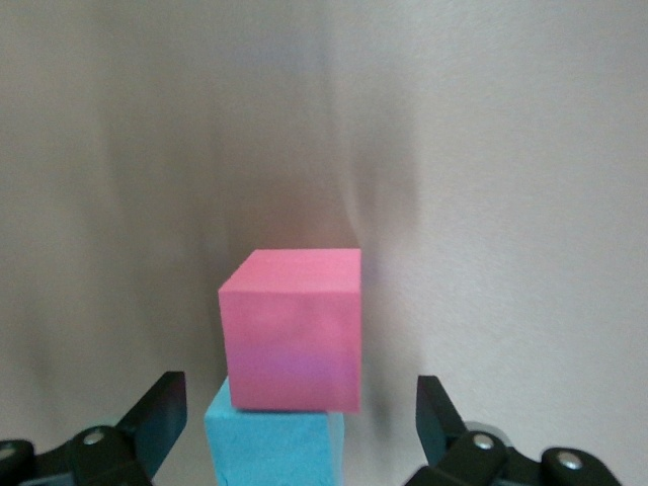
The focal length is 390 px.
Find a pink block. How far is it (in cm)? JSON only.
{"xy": [291, 314], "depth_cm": 16.2}
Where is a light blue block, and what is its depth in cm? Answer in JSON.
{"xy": [259, 448], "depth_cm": 17.9}
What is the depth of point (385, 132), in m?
0.195
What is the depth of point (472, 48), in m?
0.181
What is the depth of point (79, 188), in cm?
22.1
